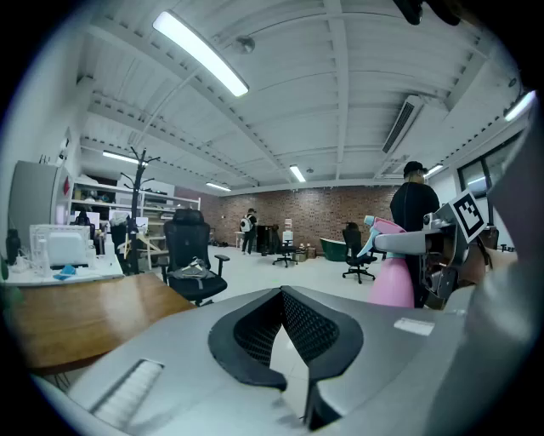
- In this image, is the spot at pixel (328, 214) over 3 meters away from the camera?
- yes
- How far into the scene is the spot at pixel (335, 238), counting from the camera?
- roughly 3.82 meters
- Say the depth of the spot at pixel (344, 154).
- roughly 2.68 meters
- how far between the spot at pixel (351, 205) and the spot at pixel (328, 214)
- roughly 0.79 meters
- Straight-line distance, the spot at pixel (183, 140) to the spot at pixel (344, 154)?
- roughly 3.65 meters
- Work out how far the spot at pixel (215, 117) is from the camera's viewpoint.
- roughly 1.69 meters
- Which is nearer in depth, the spot at pixel (183, 140) or the spot at pixel (351, 205)?
- the spot at pixel (183, 140)
- What's the distance to the spot at pixel (330, 179) from the camera position?
- roughly 4.04 meters
